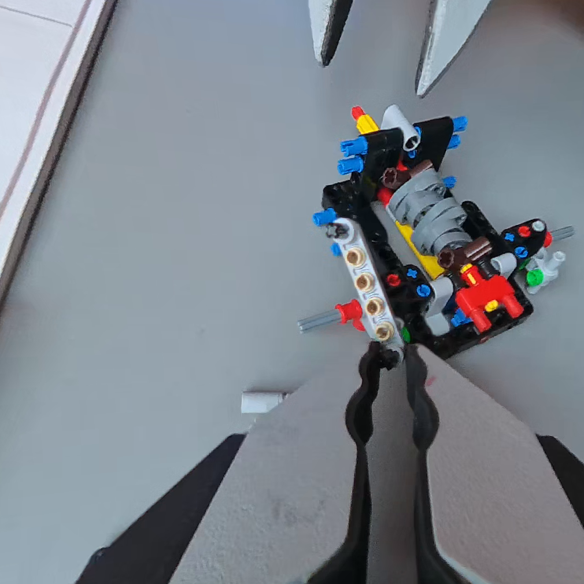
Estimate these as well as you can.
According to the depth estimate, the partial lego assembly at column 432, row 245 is 18 centimetres from the camera.
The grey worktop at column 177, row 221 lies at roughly 20 centimetres from the camera.
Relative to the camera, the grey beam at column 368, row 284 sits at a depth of 14 centimetres.
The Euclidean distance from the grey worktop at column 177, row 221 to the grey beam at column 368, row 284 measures 9 centimetres.
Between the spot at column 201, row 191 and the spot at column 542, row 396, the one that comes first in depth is the spot at column 542, row 396.
